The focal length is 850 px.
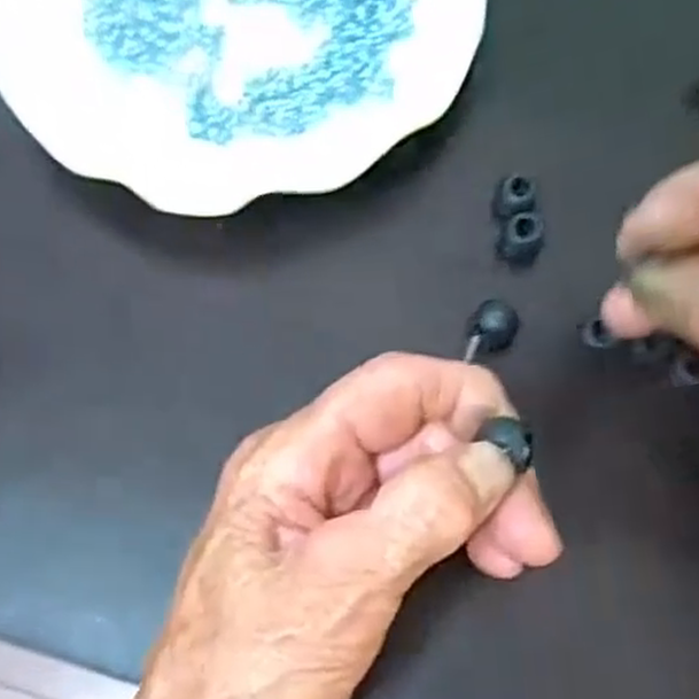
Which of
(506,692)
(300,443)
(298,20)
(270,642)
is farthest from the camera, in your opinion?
(298,20)

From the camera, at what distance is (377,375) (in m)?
0.23

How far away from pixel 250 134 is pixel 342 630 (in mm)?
186

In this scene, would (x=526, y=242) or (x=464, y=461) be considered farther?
(x=526, y=242)

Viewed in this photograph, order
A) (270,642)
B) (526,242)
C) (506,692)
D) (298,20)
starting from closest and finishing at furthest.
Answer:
(270,642) < (506,692) < (526,242) < (298,20)

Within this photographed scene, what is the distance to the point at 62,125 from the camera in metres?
0.30

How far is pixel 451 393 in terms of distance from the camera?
229 millimetres

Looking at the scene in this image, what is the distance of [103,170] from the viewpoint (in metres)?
0.29

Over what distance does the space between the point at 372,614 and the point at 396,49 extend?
21.2 cm

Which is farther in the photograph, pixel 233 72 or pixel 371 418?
pixel 233 72

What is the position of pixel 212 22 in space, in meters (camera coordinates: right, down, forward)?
(-0.054, -0.130, 0.333)

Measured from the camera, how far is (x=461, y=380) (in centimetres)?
22.9

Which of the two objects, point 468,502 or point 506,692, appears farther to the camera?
point 506,692

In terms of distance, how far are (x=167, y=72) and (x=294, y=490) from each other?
0.19 metres

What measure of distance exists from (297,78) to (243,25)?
1.38 inches

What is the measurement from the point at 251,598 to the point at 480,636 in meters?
0.10

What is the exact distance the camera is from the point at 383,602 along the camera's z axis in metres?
0.20

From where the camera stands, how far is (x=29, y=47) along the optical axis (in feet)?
1.04

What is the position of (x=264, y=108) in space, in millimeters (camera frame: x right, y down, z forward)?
(-32, -90, 313)

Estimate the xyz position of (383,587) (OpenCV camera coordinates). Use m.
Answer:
(0.008, 0.055, 0.197)

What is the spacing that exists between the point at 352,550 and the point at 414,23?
21.1 centimetres

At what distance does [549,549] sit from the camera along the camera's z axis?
0.22 metres

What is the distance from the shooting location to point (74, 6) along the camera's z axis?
33.1cm
